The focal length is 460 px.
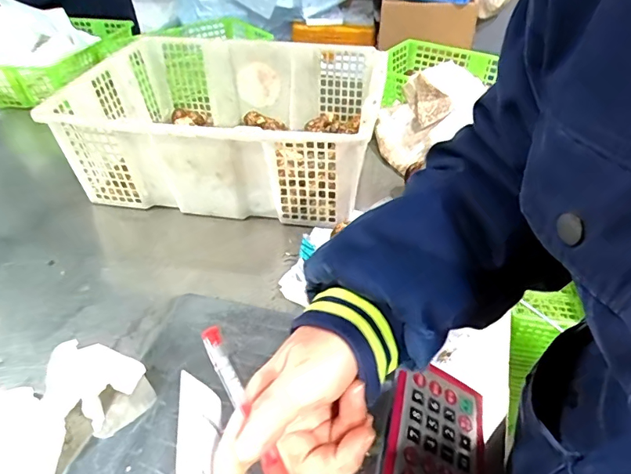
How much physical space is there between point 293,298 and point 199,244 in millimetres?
170

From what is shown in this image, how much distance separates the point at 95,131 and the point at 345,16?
5.516 feet

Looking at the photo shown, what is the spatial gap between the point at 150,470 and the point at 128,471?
0.016 metres

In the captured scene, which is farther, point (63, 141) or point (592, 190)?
point (63, 141)

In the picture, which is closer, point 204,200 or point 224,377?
point 224,377

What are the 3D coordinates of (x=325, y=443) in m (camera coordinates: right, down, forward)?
(0.006, 0.120, 0.268)

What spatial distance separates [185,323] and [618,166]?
36.4cm

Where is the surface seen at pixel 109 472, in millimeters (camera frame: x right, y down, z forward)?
(-148, 169, 331)

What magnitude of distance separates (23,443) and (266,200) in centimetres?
40.1

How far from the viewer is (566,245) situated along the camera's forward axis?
0.640ft

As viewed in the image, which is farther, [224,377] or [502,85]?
[502,85]

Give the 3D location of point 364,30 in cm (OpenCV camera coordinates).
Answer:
(21.8, -92.0, 206.0)

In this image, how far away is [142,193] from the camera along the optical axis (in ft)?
2.312

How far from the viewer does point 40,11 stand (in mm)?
972

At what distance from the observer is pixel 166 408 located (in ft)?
1.213

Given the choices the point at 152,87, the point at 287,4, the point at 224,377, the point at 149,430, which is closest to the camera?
the point at 224,377

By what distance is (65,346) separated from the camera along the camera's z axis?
496 mm

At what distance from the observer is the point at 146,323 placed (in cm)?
56.4

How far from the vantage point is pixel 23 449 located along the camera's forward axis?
44.3 centimetres

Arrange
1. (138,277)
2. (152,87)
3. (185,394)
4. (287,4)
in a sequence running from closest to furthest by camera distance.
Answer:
1. (185,394)
2. (138,277)
3. (152,87)
4. (287,4)

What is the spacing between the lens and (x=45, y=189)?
78.2 cm

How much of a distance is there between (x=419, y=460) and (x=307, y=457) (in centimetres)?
15.8

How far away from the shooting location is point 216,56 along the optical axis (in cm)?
79.4
